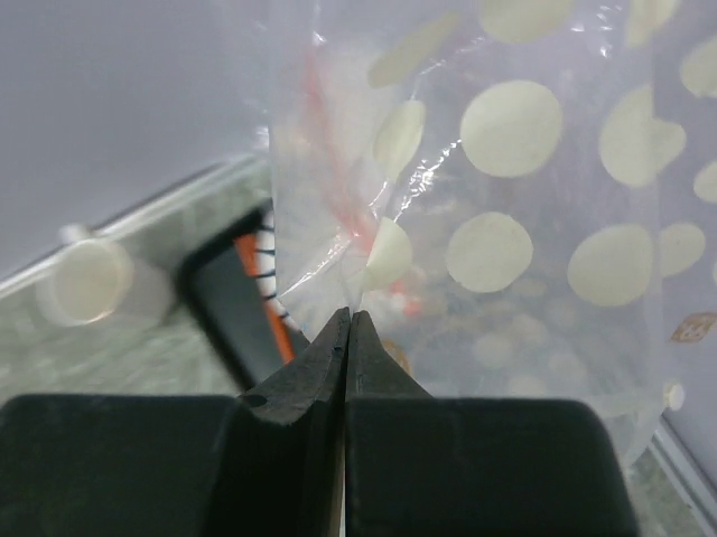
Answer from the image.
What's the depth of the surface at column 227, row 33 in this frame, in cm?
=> Around 38.2 cm.
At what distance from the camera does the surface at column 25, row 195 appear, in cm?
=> About 44.5 cm.
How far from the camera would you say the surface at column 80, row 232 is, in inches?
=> Its depth is about 17.0 in.
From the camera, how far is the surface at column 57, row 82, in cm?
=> Depth: 35.8 cm.
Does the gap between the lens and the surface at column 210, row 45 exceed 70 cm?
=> No
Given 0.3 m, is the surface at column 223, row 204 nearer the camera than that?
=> No
